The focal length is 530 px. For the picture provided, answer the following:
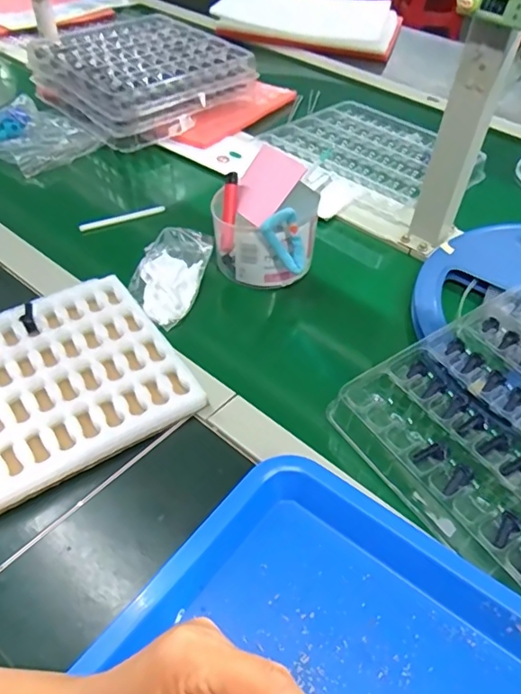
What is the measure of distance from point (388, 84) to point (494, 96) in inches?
22.31

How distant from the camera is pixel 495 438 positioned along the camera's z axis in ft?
1.387

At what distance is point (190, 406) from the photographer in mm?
443

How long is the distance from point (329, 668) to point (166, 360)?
0.903 ft

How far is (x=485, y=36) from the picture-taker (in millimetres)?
494

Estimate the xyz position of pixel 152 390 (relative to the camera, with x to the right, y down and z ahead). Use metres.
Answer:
(-0.096, 0.039, 0.467)

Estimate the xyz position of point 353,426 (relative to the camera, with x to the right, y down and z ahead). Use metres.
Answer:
(0.078, 0.068, 0.439)

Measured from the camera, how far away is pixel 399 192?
0.685 meters

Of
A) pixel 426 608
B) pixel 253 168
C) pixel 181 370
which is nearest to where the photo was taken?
pixel 426 608

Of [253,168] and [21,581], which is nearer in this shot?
[21,581]

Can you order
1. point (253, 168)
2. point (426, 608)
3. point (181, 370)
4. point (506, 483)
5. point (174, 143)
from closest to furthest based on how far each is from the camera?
point (426, 608), point (506, 483), point (181, 370), point (253, 168), point (174, 143)

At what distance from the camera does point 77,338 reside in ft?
1.603

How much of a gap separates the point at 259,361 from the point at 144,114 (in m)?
0.388

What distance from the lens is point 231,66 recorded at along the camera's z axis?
83.0 centimetres

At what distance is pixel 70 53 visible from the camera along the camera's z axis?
2.649 ft

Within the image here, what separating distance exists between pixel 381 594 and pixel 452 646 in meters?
0.053

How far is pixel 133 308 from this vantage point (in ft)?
1.707

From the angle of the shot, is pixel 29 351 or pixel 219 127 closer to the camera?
pixel 29 351

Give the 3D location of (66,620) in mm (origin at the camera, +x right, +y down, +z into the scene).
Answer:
(-129, 181, 337)

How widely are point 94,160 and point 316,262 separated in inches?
15.25

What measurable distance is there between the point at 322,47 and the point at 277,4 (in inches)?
5.21

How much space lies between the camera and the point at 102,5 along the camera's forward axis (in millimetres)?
1176

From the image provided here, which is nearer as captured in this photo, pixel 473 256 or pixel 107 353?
pixel 107 353
